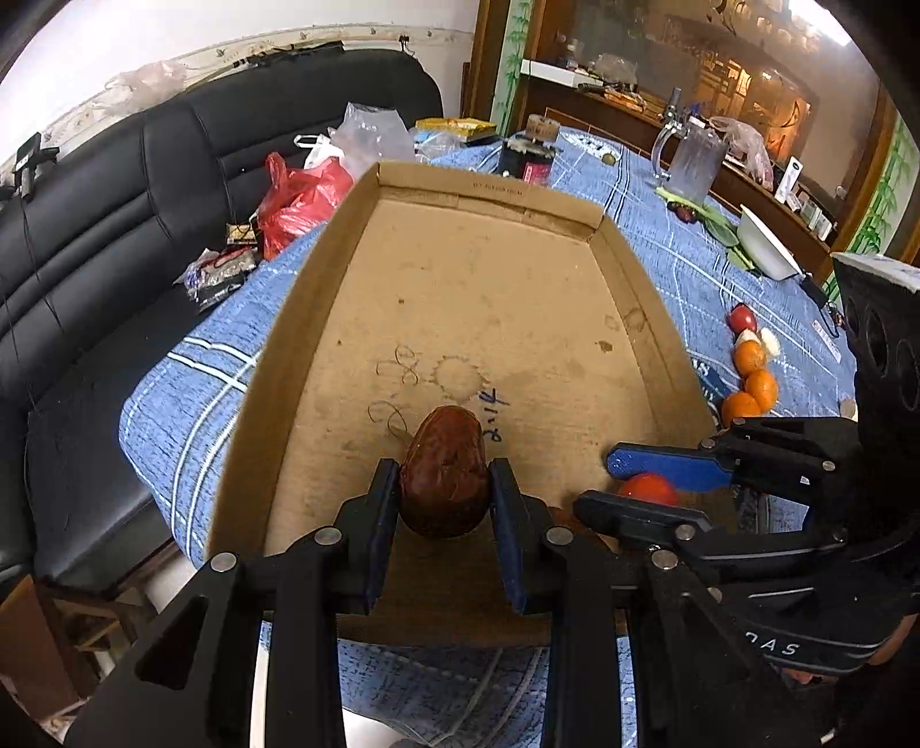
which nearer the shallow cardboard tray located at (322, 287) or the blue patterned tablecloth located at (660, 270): the shallow cardboard tray
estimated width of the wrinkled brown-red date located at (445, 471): 2.7 cm
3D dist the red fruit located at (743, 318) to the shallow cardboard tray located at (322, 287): 35.2 cm
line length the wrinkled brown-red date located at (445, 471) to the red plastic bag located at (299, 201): 69.8 cm
